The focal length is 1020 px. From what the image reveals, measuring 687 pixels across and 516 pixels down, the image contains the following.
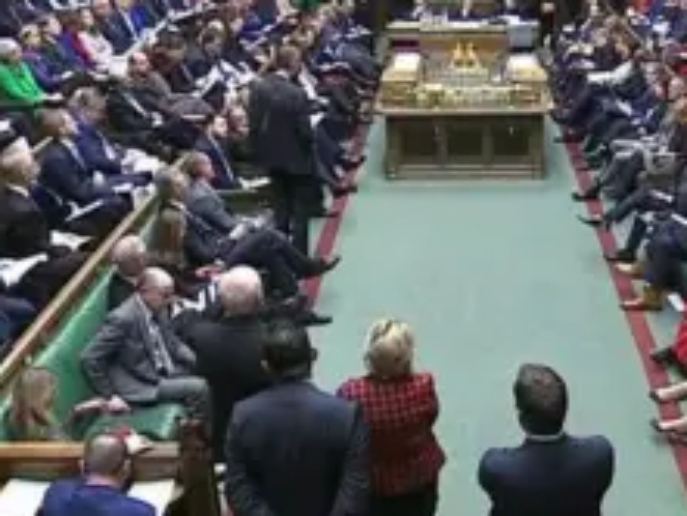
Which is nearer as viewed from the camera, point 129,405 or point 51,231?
point 129,405

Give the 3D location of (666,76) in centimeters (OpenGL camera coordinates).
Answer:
(287, 161, -885)

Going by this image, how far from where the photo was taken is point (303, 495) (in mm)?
3119

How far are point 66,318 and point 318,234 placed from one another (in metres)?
3.66

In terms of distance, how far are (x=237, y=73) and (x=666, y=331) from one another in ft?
20.8

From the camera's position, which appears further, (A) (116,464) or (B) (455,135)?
(B) (455,135)

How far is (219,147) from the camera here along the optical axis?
27.2ft

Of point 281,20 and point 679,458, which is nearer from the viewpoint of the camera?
point 679,458

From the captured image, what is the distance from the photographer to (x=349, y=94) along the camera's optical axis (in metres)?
11.1

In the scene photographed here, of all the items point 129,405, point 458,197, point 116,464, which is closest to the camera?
point 116,464

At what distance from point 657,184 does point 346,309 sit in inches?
98.4

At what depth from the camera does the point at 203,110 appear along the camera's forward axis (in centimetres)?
924

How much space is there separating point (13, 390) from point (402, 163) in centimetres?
594

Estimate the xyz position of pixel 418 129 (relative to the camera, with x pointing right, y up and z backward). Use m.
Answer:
(0.73, 1.21, -9.70)

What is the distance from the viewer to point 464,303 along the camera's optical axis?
6.87 metres

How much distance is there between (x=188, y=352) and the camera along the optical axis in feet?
16.9

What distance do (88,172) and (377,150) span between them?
3.97 meters

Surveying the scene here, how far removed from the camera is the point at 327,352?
634cm

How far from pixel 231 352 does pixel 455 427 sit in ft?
5.48

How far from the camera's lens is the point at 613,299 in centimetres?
680

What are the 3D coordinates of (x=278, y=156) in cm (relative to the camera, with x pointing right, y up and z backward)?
(-43, 70, -731)

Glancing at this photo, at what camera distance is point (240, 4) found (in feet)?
44.1

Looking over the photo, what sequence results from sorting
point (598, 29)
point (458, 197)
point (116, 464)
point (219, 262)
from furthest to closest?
point (598, 29) → point (458, 197) → point (219, 262) → point (116, 464)
